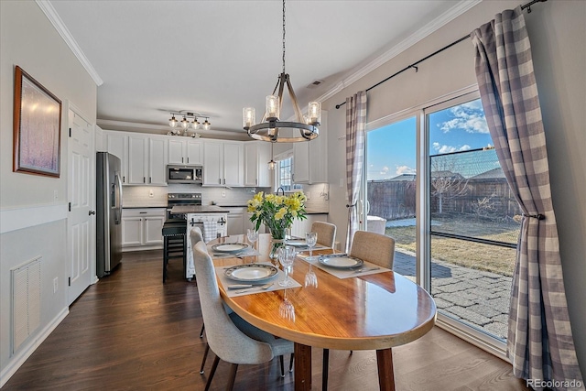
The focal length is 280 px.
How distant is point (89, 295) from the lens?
317cm

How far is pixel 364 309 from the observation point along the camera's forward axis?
1.12 meters

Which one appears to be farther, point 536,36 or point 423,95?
point 423,95

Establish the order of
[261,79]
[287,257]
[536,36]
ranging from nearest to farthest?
[287,257] → [536,36] → [261,79]

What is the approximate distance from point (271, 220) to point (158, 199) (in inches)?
200

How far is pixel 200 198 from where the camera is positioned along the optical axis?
6.43 meters

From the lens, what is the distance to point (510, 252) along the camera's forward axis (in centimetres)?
205

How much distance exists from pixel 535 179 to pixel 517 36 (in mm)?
930

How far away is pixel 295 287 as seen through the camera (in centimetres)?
137

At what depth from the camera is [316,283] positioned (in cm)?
143

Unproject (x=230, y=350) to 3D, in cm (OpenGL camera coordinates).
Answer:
(-29, -71, -128)

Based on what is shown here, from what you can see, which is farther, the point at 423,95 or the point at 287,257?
the point at 423,95

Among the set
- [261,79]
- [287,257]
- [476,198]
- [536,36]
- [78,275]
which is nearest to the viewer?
[287,257]

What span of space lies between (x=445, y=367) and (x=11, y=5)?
3.79 metres

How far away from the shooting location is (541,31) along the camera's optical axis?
177 cm

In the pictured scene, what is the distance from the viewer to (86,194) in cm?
335

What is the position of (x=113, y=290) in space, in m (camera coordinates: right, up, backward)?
(-2.12, -1.13, -3.32)

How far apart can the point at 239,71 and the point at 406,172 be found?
2376mm

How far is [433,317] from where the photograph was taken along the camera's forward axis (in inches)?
41.9

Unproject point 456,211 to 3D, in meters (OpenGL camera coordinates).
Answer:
(1.42, -0.14, -2.44)

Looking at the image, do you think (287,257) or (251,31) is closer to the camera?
(287,257)

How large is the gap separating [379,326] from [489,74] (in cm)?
192

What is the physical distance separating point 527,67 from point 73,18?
3.54 metres
